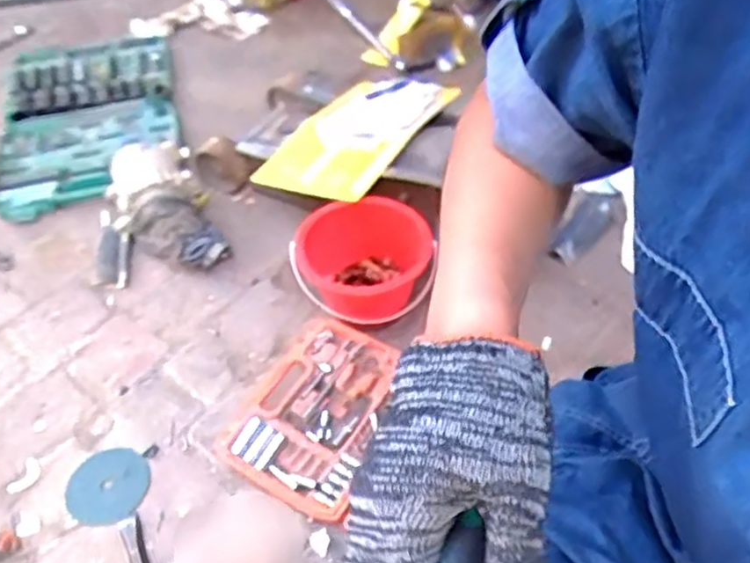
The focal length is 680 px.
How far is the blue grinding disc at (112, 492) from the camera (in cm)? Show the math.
Edge pixels: (66, 487), (149, 487)
Real size ~ 10.4 cm
Size in the image = 149 - 66 = 83 px
Distance = focal length * real size / size in the image = 680 * 10.4 / 83 = 85.2 cm
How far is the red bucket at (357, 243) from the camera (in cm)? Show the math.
Edge pixels: (293, 261), (434, 261)
Real size ~ 20.3 cm
Size in the image = 434 - 293 = 141 px
Distance = focal length * real size / size in the image = 680 * 20.3 / 141 = 97.9 cm
